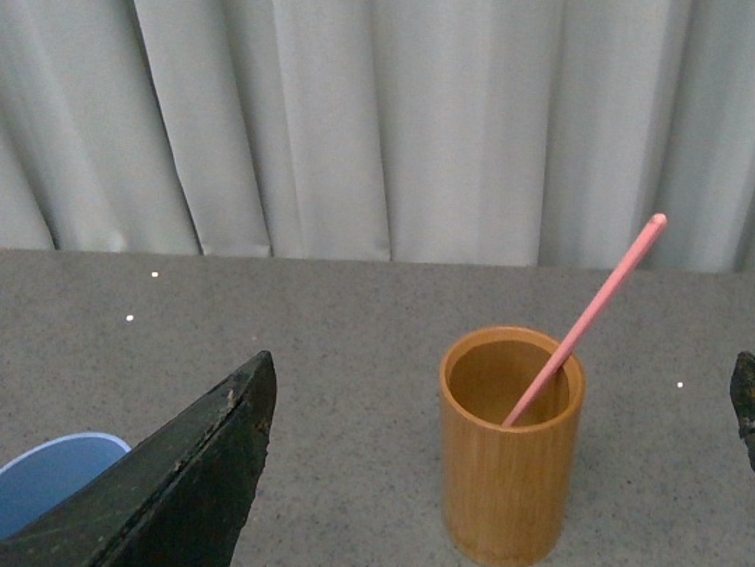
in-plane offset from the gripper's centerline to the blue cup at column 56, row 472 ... left by 21.0cm, down by 17.6cm
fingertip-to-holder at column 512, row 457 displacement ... right by 2.5cm, down by 16.8cm, forward by 11.5cm
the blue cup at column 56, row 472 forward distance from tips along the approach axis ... 10.9cm
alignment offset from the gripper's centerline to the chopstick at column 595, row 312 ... right by 7.2cm, down by 11.5cm
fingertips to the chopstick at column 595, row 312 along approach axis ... 16.7cm
